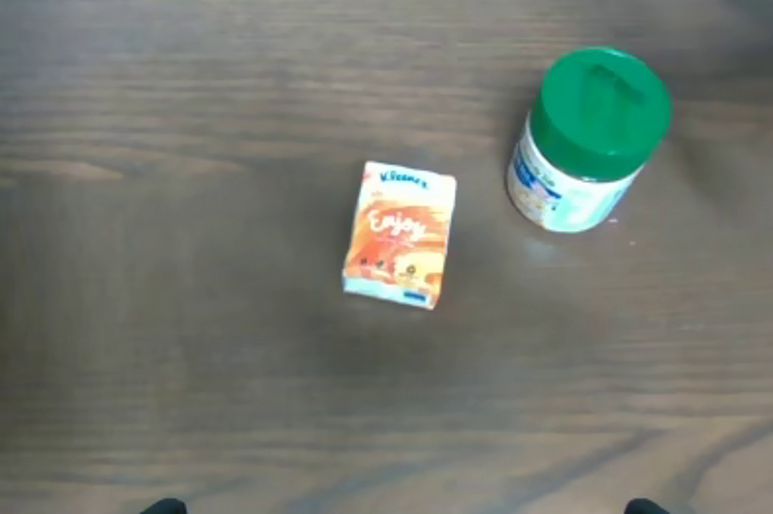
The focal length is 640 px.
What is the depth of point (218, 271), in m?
0.36
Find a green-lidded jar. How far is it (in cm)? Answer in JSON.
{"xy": [597, 124], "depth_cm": 30.9}
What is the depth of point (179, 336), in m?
0.34
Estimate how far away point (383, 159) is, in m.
0.39
